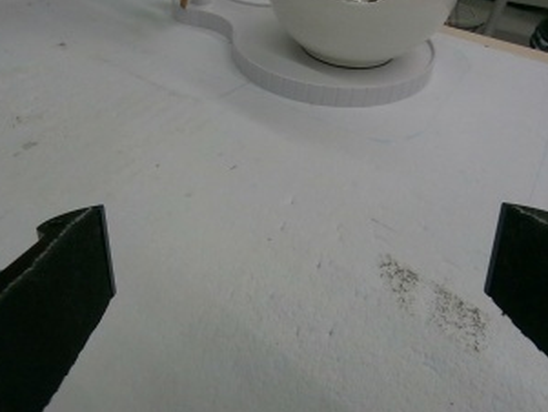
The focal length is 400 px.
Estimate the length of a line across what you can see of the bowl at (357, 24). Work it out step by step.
True size ≈ 10.7 cm
Edges: (283, 26), (439, 26)
Size in the image = 439 − 283 = 156 px
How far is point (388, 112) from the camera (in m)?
0.278
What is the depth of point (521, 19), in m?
2.066
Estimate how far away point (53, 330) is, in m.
0.068
